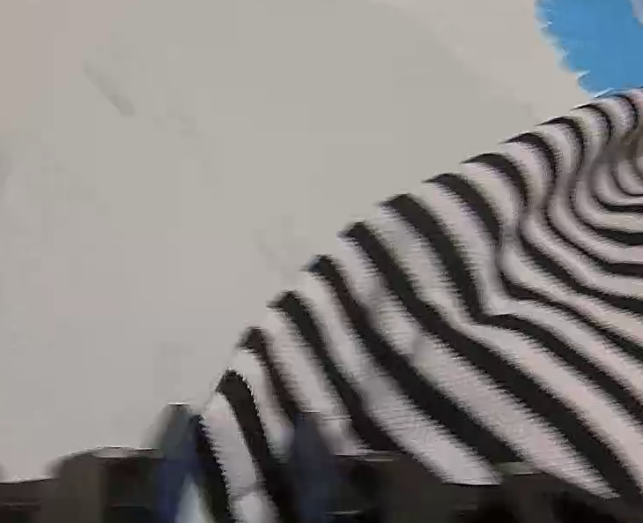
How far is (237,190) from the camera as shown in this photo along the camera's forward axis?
0.222 m

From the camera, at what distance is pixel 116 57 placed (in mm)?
247

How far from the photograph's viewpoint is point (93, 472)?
3.36 inches

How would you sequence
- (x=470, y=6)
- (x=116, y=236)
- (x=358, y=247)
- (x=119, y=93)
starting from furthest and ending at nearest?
(x=470, y=6), (x=119, y=93), (x=116, y=236), (x=358, y=247)

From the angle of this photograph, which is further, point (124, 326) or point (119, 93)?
point (119, 93)

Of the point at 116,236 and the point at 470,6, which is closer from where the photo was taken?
the point at 116,236

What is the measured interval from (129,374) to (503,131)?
0.188 meters

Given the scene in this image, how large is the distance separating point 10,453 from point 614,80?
13.17 inches

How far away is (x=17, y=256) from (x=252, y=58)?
5.13 inches

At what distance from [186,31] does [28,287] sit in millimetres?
139

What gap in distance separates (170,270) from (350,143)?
0.293 ft

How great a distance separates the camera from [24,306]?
0.587 ft

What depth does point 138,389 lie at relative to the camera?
173mm

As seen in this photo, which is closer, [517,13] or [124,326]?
[124,326]

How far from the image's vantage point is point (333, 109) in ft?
0.840

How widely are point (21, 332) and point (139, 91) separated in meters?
0.109

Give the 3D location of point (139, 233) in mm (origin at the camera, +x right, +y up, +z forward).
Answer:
(-57, 9, 202)

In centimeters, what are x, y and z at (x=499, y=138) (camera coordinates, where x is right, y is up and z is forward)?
(7.7, 5.2, 27.2)

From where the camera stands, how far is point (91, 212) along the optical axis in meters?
0.203

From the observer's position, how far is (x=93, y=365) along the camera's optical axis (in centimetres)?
17.4

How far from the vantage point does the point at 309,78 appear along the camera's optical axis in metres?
0.264

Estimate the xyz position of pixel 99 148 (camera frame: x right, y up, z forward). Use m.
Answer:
(-0.076, 0.040, 0.218)

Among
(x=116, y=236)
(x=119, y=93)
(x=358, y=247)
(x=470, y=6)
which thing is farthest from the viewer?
(x=470, y=6)
